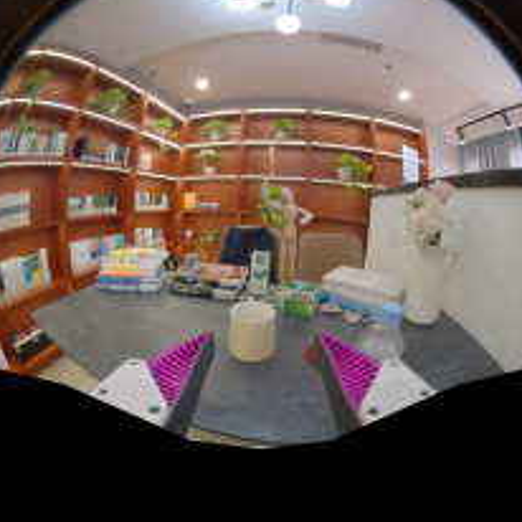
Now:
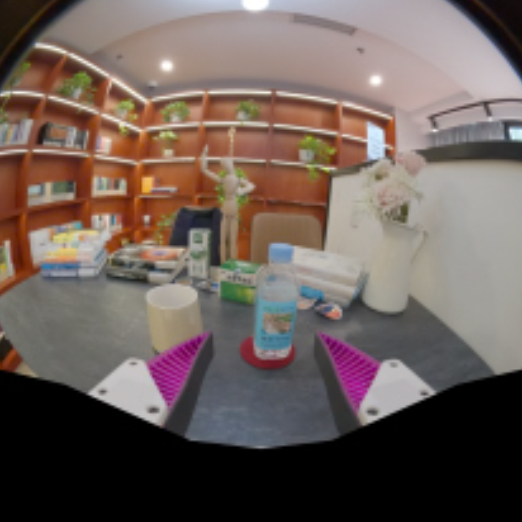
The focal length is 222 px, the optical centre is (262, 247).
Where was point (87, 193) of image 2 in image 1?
[130, 208]
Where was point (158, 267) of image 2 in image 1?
[221, 284]
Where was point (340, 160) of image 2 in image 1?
[376, 177]
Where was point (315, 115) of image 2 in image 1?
[350, 132]
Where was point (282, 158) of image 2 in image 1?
[321, 176]
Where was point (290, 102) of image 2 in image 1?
[325, 120]
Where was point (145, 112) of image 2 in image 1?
[184, 130]
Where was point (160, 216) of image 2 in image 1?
[203, 232]
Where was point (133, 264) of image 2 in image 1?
[196, 281]
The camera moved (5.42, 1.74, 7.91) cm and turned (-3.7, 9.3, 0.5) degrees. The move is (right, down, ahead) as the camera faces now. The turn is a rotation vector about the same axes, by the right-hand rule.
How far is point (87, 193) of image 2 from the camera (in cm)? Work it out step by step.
In image 1: (130, 208)
Lens distortion: too large to triangulate
Depth by eye ~ 150.7 cm
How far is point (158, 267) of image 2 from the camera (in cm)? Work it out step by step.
In image 1: (221, 284)
Lens distortion: too large to triangulate
Depth by eye ~ 54.7 cm
